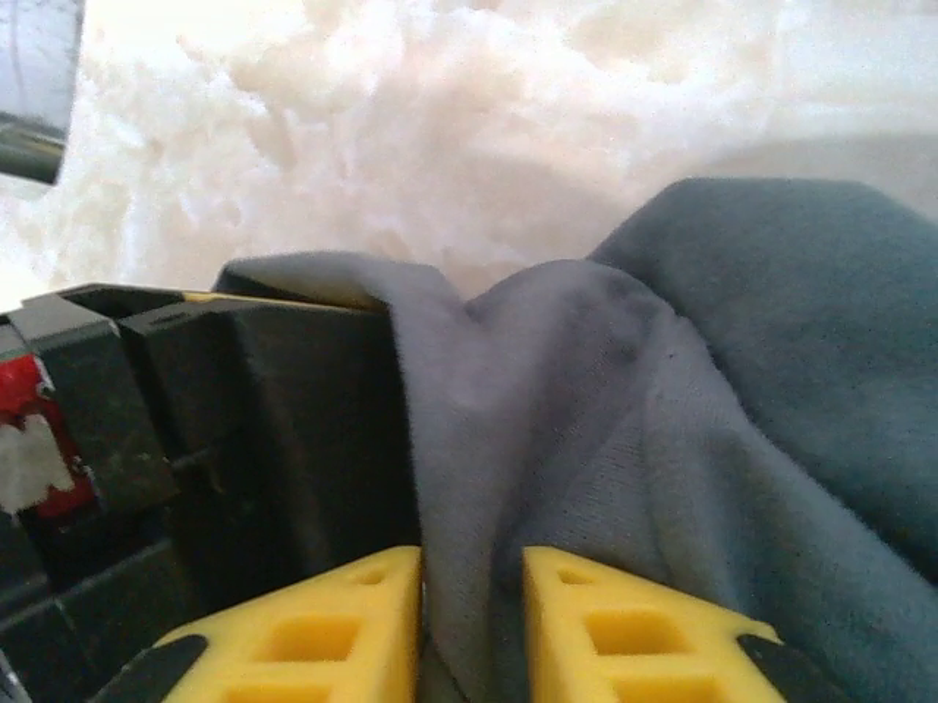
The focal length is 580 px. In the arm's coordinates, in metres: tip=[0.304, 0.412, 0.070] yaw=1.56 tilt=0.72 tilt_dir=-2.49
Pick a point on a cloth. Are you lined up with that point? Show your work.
Cloth: at (695, 409)
Going straight down, the gripper lands at: (473, 575)
Error right in the picture ≈ 0.032 m
Error up in the picture ≈ 0.026 m
Picture right, in the arm's axes = (cos(yaw), sin(yaw)) = (cos(1.56), sin(1.56)) = (0.011, 1.000)
Picture up, in the arm's axes = (-sin(yaw), cos(yaw)) = (-1.000, 0.011)
Move = error right × picture right + error up × picture up = 0.032 × (0.011, 1.000) + 0.026 × (-1.000, 0.011) = (-0.026, 0.032) m
New position = tip + move = (0.304, 0.412) + (-0.026, 0.032) = (0.278, 0.444) m
Distance to move = √((-0.026)² + 0.032²) = 0.041 m
Lined up (within 0.02 m)? 0.041 ≥ 0.02, so no
